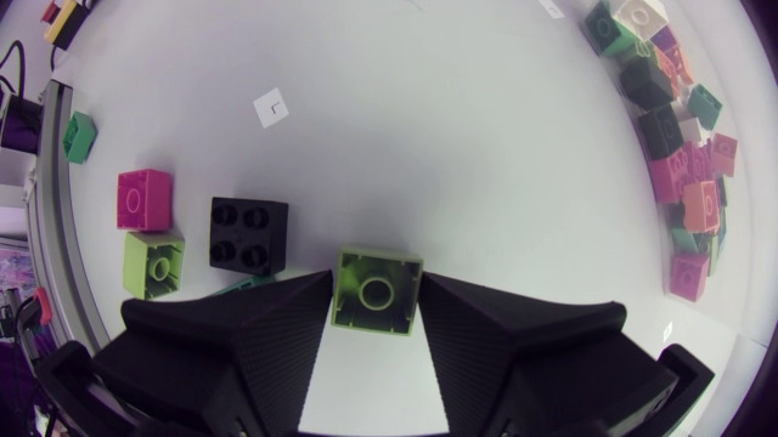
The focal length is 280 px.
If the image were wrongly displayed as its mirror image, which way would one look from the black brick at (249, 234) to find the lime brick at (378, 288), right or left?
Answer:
left
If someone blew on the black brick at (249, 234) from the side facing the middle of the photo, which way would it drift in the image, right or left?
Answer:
left
